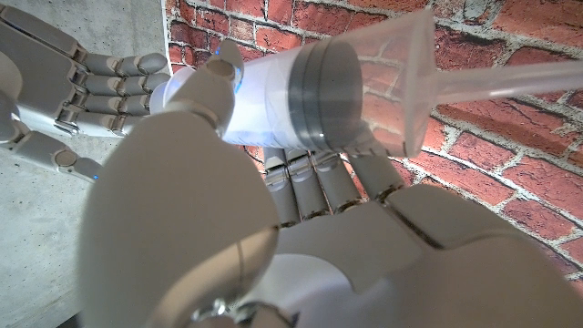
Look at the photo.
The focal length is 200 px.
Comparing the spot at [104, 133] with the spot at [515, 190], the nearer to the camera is the spot at [104, 133].
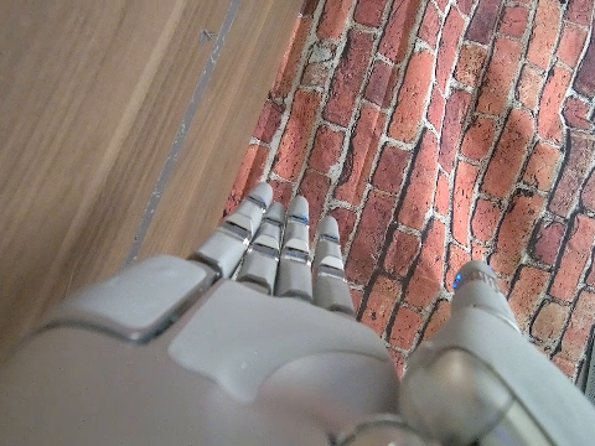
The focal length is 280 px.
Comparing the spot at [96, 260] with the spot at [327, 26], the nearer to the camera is the spot at [96, 260].
